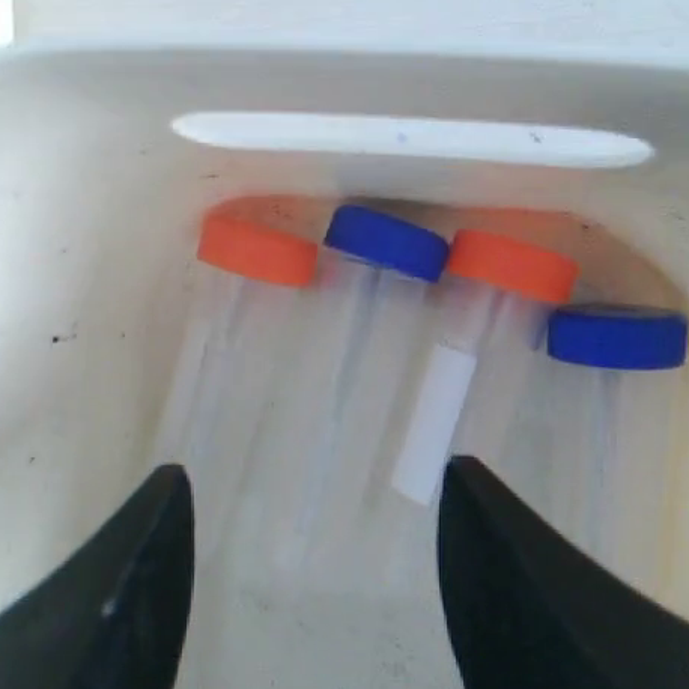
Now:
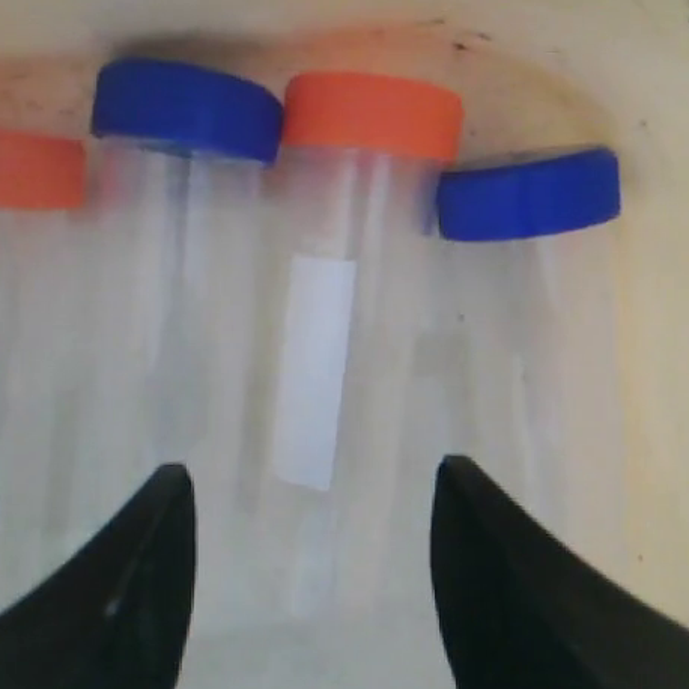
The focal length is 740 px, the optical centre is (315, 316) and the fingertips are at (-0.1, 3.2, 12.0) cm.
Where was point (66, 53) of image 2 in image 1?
[319, 195]
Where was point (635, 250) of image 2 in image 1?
out of view
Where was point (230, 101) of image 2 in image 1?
[414, 242]
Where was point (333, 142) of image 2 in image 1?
[477, 277]
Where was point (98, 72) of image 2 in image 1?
[335, 209]
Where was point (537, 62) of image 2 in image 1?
[637, 248]
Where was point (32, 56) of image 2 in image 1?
[298, 192]
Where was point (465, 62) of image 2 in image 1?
[588, 237]
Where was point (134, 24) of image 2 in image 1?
[365, 184]
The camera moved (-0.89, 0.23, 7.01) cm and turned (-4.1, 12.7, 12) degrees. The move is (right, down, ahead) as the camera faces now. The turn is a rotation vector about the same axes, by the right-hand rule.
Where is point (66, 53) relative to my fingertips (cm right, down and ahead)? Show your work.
In image 1: (319, 195)
Lens distortion: small
Corrected for the turn = (319, 195) rotated by (4.1, -12.7, -12) degrees = (120, 155)
Parallax in y = 155 - 53 = 102 px
Pixels from centre = 155 - 316 = -161 px
Depth = (focal length × move down - pixels from centre × move ahead) / parallax = (740 × 0.23 - (-161) × 7.01) / 102 = (170.2 - (-1128.61)) / 102 = 1298.81 / 102 = 12.7 cm
Right of the camera = (x - centre x) × depth / focal length = (66 - 315) × 12.7 / 740 = -4.3 cm
Down from the camera = (y - centre y) × depth / focal length = (53 - 316) × 12.7 / 740 = -4.5 cm
From the fingertips = (right, down, depth) - fingertips = (-4.3, -4.5, 12.7) - (-0.1, 3.2, 12.0) = (-4.2, -7.7, 0.7) cm
Would closing now pinch that exact spot? no
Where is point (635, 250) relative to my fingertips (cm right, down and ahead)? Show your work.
In image 1: out of view, so can't triangulate
Depth ≈ 15.3 cm
Right of the camera = (x - centre x) × depth / focal length = (635 - 315) × 15.3 / 740 = 6.6 cm
Down from the camera = (y - centre y) × depth / focal length = (250 - 316) × 15.3 / 740 = -1.4 cm
From the fingertips = (right, down, depth) - fingertips = (6.6, -1.4, 15.3) - (-0.1, 3.2, 12.0) = (6.7, -4.6, 3.3) cm
Would closing now pinch that exact spot? no
